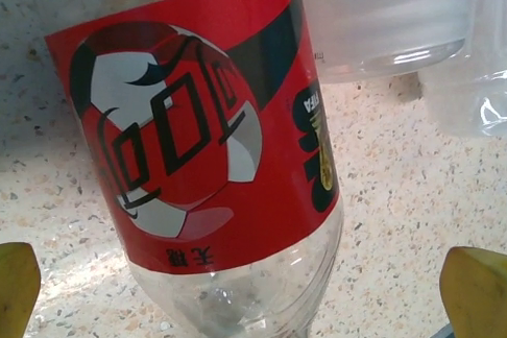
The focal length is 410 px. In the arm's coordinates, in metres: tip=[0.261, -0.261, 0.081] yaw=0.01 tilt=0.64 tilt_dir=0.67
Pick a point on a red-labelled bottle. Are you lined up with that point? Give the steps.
Red-labelled bottle: pixel (202, 141)
Going straight down, the gripper lands at: (231, 262)
Gap right in the picture ≈ -0.008 m
Gap up in the picture ≈ 0.029 m
Picture right, in the arm's axes = (cos(yaw), sin(yaw)) = (cos(0.01), sin(0.01)) = (1.000, 0.010)
Picture up, in the arm's axes = (-sin(yaw), cos(yaw)) = (-0.010, 1.000)
Move = gap right * picture right + gap up * picture up = -0.008 * (1.000, 0.010) + 0.029 * (-0.010, 1.000) = (-0.008, 0.029) m
New position = tip + move = (0.261, -0.261) + (-0.008, 0.029) = (0.253, -0.232) m
Distance to move = sqrt((-0.008)^2 + 0.029^2) = 0.030 m
Lined up (within 0.02 m)? 0.030 >= 0.02, so no
